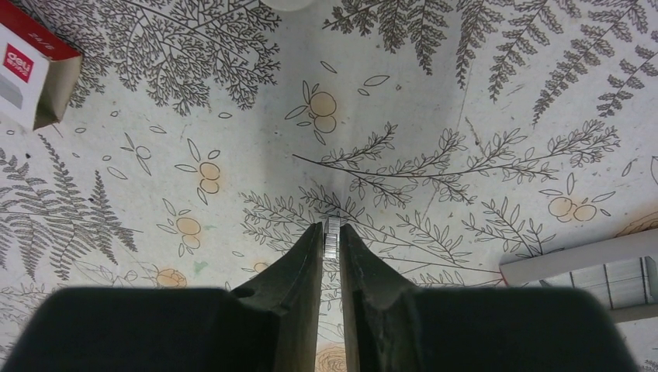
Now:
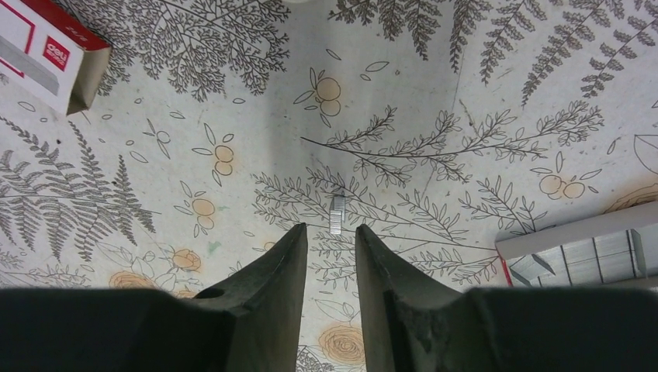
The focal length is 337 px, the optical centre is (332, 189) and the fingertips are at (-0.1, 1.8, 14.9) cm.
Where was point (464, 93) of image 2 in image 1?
[470, 110]
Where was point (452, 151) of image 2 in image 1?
[456, 171]
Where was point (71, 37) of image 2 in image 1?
[35, 45]
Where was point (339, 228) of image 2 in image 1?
[334, 251]
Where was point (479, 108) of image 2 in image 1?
[487, 127]
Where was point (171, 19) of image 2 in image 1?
[148, 26]
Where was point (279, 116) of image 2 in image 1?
[269, 132]
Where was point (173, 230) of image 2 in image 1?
[156, 249]
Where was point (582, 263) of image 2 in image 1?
[591, 288]
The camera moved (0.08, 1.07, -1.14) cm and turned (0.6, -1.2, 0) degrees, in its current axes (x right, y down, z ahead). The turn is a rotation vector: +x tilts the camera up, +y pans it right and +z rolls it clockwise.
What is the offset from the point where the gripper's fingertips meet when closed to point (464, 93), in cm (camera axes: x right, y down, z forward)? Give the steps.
In image 1: (470, 110)
Lens distortion: small
With the camera's turn undone = (470, 110) rotated by (-0.6, 1.2, 0) degrees = (478, 113)
Parallax in y = 113 − 93 = 20 px
Pixels from centre = 113 − 189 = -76 px
Depth = (focal length × move down − pixels from centre × move ahead) ÷ parallax = (337 × 1.07 − (-76) × (-1.14)) ÷ 20 = (360.59 − 86.64) ÷ 20 = 273.95 ÷ 20 = 13.7 cm
Right of the camera = (x − centre x) × depth ÷ focal length = (464 − 332) × 13.7 ÷ 337 = 5.4 cm
Down from the camera = (y − centre y) × depth ÷ focal length = (93 − 189) × 13.7 ÷ 337 = -3.9 cm
Offset = (right, down, depth) − fingertips = (5.4, -3.9, 13.7) − (-0.1, 1.8, 14.9) = (5.5, -5.7, -1.2) cm
Between the fingers? no
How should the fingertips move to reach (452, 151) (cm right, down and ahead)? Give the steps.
In image 1: (456, 171)
Lens distortion: small
With the camera's turn undone = (456, 171) rotated by (-0.6, 1.2, 0) degrees = (464, 174)
Parallax in y = 174 − 151 = 23 px
Pixels from centre = 174 − 189 = -15 px
Depth = (focal length × move down − pixels from centre × move ahead) ÷ parallax = (337 × 1.07 − (-15) × (-1.14)) ÷ 23 = (360.59 − 17.1) ÷ 23 = 343.49 ÷ 23 = 14.9 cm
Right of the camera = (x − centre x) × depth ÷ focal length = (452 − 332) × 14.9 ÷ 337 = 5.3 cm
Down from the camera = (y − centre y) × depth ÷ focal length = (151 − 189) × 14.9 ÷ 337 = -1.7 cm
Offset = (right, down, depth) − fingertips = (5.3, -1.7, 14.9) − (-0.1, 1.8, 14.9) = (5.4, -3.5, 0.0) cm
Between the fingers? no
